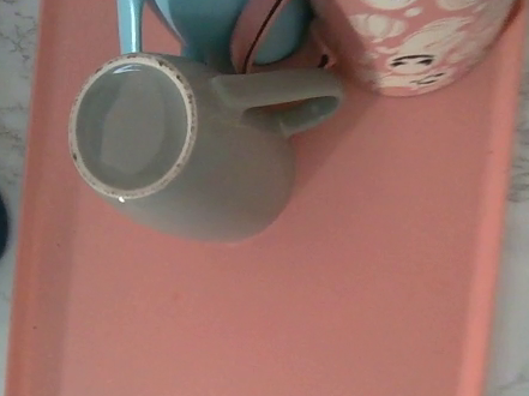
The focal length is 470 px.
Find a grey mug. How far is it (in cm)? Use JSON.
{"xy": [182, 154], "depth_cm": 16.1}
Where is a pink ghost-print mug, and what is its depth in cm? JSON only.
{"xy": [416, 17], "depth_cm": 15.4}
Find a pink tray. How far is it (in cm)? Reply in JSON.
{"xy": [260, 353], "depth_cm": 25.8}
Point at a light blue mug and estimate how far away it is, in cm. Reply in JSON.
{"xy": [202, 5], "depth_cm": 19.2}
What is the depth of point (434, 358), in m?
0.232
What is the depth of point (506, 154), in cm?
21.6
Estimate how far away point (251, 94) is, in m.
0.177
